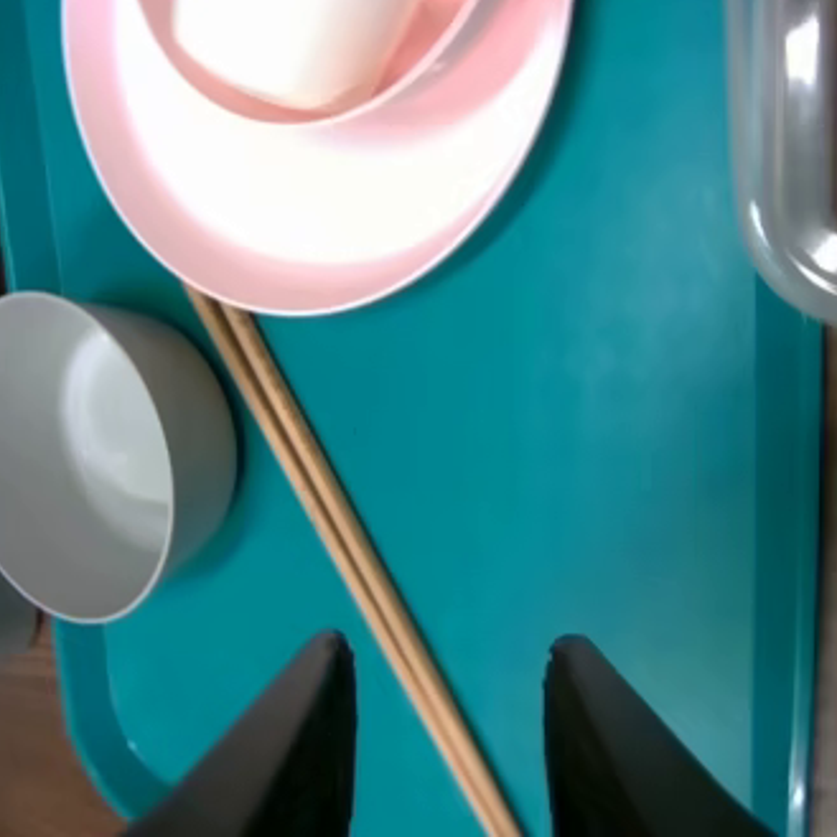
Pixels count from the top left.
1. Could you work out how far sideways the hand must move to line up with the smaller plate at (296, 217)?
5.2 centimeters to the left.
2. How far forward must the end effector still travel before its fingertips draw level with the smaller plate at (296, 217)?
About 20.4 centimeters.
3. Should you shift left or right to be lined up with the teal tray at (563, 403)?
Right.
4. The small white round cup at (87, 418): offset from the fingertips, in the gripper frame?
15.0 centimeters to the left; 8.7 centimeters down; 23.1 centimeters forward.
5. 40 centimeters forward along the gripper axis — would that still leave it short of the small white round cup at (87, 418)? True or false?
False.
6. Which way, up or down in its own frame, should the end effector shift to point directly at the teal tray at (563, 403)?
Down.
